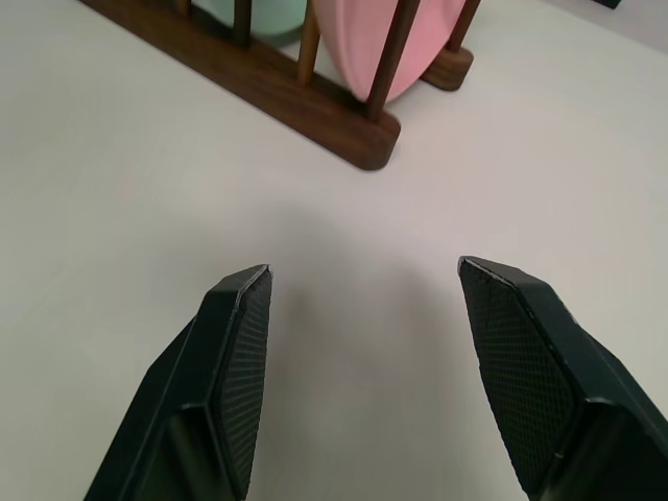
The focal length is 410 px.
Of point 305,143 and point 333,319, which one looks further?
point 305,143

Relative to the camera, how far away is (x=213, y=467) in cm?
6.2

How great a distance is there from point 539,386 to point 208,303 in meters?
0.057

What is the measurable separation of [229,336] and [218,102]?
0.568 feet

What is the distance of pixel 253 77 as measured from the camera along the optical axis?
196 millimetres

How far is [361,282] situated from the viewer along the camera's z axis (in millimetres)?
152

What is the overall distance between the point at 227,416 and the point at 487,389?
0.053 meters

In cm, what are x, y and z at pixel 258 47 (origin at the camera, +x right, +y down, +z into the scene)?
(-3.5, -10.0, 20.2)

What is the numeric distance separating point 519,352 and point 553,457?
1.7cm

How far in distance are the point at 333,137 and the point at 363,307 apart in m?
0.086

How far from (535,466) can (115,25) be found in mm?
282

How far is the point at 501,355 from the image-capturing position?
0.077 m

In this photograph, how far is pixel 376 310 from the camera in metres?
0.144

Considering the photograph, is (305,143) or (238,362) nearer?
(238,362)

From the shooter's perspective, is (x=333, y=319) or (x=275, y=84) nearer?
(x=333, y=319)

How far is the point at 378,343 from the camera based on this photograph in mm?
134

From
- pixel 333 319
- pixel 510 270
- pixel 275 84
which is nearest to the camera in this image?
pixel 510 270

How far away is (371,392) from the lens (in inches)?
4.74

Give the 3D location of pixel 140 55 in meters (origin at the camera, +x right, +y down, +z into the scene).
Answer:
(-0.103, -0.105, 0.220)

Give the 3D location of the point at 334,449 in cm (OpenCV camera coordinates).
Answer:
(0.1, 5.2, 10.7)

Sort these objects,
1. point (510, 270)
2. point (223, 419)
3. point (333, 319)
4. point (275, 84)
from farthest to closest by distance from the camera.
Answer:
point (275, 84) → point (333, 319) → point (510, 270) → point (223, 419)

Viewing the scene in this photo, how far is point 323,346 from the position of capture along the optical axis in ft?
0.425

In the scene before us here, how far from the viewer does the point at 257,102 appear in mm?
203
